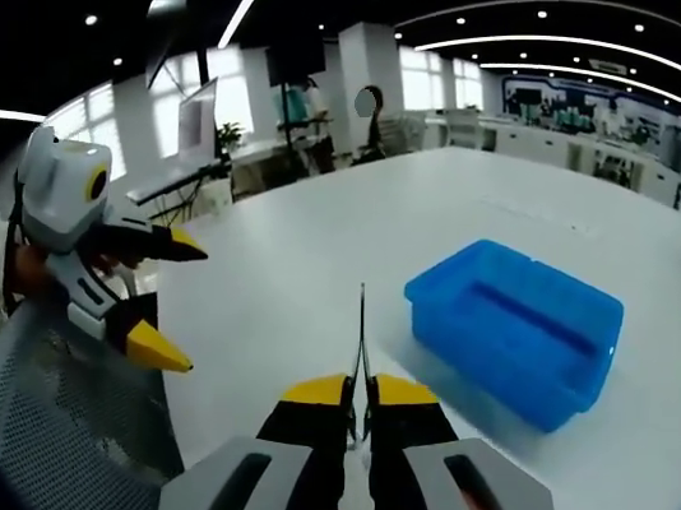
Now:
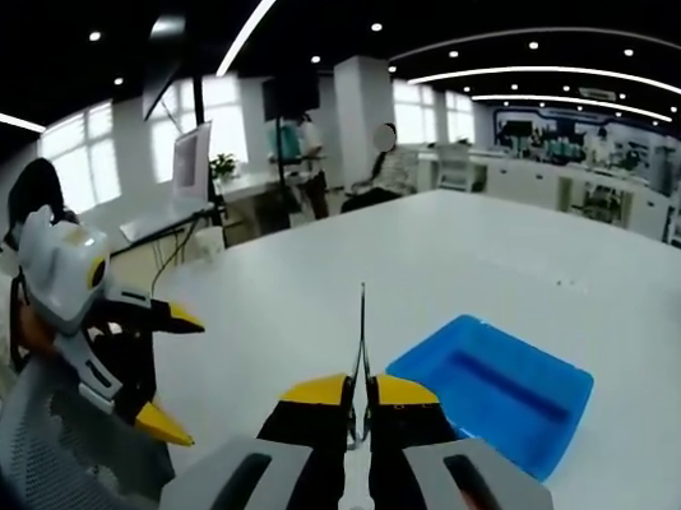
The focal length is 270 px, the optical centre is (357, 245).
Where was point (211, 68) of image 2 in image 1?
[212, 40]
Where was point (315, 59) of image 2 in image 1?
[320, 26]
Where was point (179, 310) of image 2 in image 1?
[181, 234]
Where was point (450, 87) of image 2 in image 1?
[458, 54]
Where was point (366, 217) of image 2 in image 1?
[374, 170]
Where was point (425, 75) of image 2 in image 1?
[432, 42]
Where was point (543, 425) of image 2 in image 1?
[575, 357]
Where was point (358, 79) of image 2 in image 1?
[364, 45]
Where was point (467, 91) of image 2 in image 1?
[475, 58]
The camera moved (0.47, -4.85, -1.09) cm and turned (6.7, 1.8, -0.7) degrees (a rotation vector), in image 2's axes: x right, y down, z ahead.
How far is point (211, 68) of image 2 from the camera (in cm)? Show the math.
Match in image 1: (212, 40)
Lens distortion: too large to triangulate
Depth by eye ≈ 319.6 cm
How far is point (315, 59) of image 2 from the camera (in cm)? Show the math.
Match in image 1: (320, 26)
Lens distortion: too large to triangulate
Depth by eye ≈ 376.8 cm
